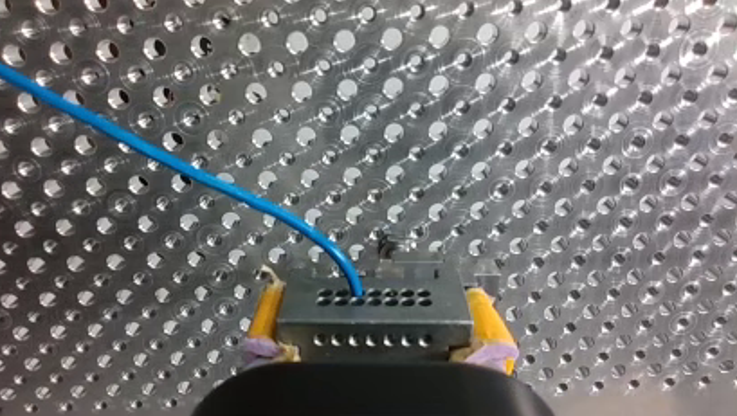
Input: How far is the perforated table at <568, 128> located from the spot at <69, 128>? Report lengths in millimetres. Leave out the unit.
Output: 223
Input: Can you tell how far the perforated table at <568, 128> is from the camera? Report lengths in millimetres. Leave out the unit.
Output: 246
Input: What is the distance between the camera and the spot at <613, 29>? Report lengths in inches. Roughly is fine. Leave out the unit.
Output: 9
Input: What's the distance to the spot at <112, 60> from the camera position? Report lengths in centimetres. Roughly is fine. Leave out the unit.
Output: 23
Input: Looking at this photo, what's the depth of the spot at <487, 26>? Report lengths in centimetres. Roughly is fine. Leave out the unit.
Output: 23
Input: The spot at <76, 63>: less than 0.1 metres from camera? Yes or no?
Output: No
